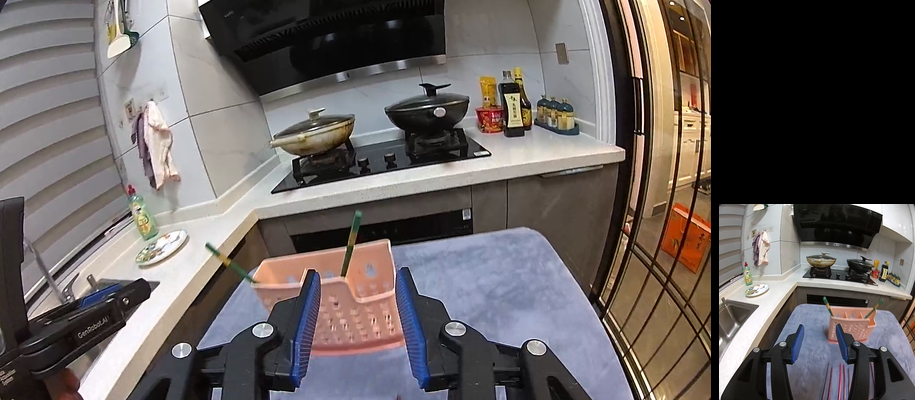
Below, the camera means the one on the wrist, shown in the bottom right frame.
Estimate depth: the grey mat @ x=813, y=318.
0.489 m

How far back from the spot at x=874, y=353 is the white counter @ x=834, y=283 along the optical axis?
0.687 m

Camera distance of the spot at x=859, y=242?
0.892 m

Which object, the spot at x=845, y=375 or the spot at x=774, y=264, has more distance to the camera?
The spot at x=774, y=264

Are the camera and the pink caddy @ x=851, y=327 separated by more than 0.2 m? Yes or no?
Yes

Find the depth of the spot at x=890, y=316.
0.485 m

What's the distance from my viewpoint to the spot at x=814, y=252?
1.141 m

